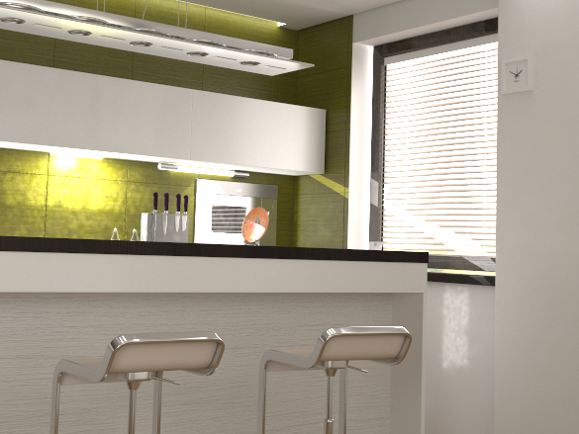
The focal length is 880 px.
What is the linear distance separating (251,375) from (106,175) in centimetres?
188

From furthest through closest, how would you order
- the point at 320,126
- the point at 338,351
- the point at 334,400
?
the point at 320,126 → the point at 334,400 → the point at 338,351

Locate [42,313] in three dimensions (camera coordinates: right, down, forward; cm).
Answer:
(-94, 37, 330)

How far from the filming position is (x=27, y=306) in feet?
10.7

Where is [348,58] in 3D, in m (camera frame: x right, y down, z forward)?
(0.39, -1.04, 5.77)

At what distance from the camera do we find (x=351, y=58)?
5.75m

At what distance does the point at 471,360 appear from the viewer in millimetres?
4894

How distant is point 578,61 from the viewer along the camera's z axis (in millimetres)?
4319

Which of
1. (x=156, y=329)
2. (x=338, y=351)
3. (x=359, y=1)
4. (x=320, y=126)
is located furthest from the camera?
(x=320, y=126)

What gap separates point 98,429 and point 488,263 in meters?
2.50

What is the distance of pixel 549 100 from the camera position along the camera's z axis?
4434 millimetres

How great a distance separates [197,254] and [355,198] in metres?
2.41

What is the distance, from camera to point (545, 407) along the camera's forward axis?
4393 mm

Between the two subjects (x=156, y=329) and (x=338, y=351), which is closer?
(x=338, y=351)

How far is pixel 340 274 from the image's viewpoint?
3.98 m

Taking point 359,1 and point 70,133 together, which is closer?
point 70,133

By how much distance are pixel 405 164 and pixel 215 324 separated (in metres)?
2.23

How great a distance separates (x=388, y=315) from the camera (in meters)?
4.45

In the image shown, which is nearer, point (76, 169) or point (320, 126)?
point (76, 169)

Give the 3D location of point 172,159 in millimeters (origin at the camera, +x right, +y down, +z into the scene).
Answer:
(-701, -344, 5223)

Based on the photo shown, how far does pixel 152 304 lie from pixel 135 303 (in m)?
0.08

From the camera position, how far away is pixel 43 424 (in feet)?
10.8

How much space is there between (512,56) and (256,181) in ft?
6.56
